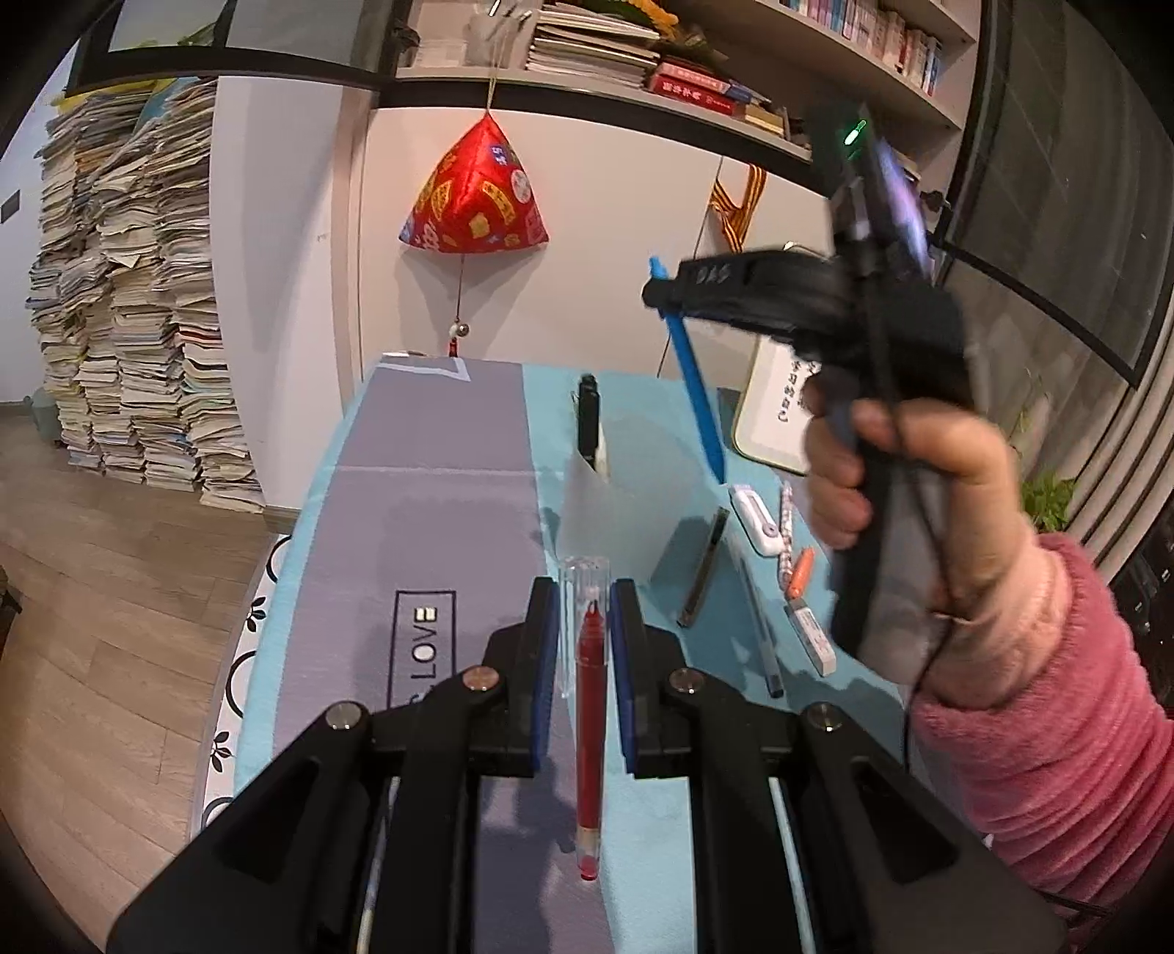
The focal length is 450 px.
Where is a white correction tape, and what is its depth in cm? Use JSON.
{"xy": [756, 518], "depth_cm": 36.6}
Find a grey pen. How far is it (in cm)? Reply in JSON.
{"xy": [760, 632], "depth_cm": 29.3}
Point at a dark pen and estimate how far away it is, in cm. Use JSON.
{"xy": [703, 569], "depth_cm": 32.4}
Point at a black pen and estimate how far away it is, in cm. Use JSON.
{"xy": [588, 423], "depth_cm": 23.6}
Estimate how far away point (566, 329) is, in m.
0.701
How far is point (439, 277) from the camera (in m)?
0.613
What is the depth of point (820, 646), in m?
0.279
